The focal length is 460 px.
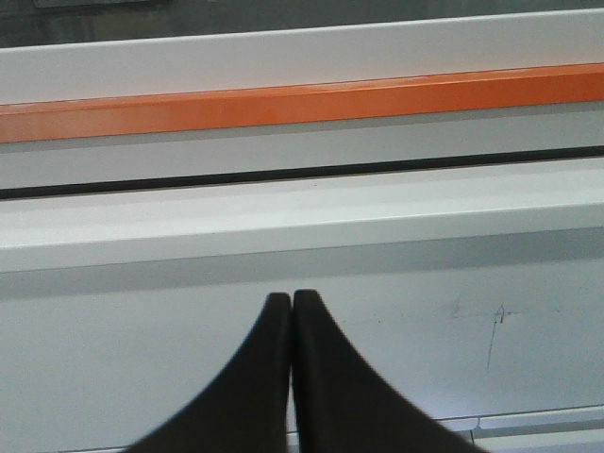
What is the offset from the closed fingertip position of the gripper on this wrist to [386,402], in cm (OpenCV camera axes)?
(1.4, -0.1, -5.0)

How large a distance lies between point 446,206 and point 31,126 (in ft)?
0.93

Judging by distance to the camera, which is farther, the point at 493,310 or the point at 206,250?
the point at 493,310

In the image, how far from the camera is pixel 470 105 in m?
0.32

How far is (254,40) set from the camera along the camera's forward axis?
311mm

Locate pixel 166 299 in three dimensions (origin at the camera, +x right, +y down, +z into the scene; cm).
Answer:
(-9.0, 6.8, 34.1)

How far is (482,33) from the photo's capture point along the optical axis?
31.6cm

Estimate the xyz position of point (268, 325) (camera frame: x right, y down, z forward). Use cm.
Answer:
(-0.4, 2.5, 9.6)

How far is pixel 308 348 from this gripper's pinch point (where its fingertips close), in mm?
33

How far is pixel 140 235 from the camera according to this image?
31.1 cm

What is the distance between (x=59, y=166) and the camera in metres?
0.34

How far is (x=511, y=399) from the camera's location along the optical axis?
0.39 meters

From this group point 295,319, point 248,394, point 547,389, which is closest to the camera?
point 248,394

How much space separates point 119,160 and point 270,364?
0.29 metres

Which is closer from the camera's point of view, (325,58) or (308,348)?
(308,348)

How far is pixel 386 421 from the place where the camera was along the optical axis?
6.4cm

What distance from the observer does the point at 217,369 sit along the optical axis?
0.37 m

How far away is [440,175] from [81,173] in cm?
26.3

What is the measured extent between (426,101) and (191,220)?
17.9 cm

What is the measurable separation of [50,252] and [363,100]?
0.764 feet

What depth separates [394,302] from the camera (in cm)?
34.6

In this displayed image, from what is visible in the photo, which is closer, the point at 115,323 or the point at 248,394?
the point at 248,394

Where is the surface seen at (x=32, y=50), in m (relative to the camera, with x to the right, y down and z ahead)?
(-0.167, -0.101, 0.304)

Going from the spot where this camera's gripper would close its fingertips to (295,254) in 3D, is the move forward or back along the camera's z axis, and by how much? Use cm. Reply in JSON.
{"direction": "forward", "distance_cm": 20.4}

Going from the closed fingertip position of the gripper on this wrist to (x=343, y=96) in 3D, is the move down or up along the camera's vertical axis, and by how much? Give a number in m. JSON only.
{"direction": "up", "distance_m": 0.103}

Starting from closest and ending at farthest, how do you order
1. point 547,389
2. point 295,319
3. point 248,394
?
point 248,394 < point 295,319 < point 547,389

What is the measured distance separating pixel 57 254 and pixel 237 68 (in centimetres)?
17.4
